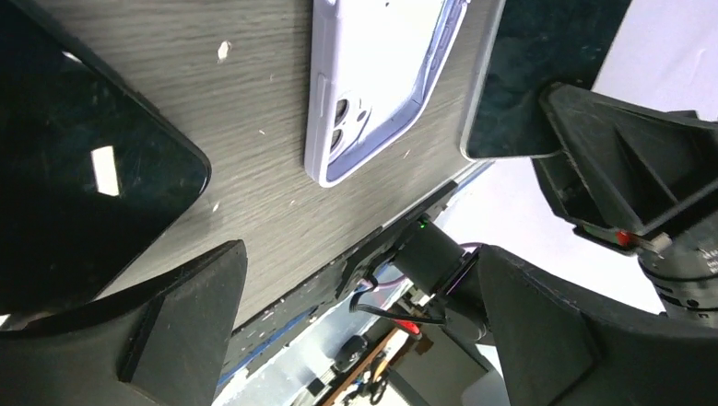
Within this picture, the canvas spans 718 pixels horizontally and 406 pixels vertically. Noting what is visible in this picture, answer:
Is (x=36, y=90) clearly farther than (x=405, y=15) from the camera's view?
No

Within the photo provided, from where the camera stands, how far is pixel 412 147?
0.892 feet

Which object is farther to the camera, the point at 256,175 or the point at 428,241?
the point at 428,241

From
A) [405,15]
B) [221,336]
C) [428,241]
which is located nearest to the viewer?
[221,336]

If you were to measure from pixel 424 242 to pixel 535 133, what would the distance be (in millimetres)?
214

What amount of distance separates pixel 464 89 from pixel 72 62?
0.247 m

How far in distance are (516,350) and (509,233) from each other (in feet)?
2.037

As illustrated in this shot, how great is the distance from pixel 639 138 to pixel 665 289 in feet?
0.336

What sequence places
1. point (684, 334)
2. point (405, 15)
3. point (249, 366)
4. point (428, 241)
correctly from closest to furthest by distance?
1. point (684, 334)
2. point (405, 15)
3. point (249, 366)
4. point (428, 241)

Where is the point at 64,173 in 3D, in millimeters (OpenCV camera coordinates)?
(-60, -6, 82)

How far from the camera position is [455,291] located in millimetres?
377

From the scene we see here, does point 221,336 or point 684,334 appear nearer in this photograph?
point 684,334

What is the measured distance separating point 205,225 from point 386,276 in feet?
1.273

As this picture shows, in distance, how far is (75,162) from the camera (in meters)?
0.082

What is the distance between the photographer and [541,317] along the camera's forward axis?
94mm

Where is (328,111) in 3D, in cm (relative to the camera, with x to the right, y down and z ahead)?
(-1.0, -3.2, 13.8)

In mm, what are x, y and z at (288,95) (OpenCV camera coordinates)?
(-23, -36, 132)

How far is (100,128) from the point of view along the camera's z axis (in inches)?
3.21

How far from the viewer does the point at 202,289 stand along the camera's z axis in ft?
0.364

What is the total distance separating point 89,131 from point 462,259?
1.193 ft

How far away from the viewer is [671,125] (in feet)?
0.628

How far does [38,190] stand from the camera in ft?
0.262

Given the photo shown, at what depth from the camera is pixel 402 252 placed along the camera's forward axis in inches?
16.11
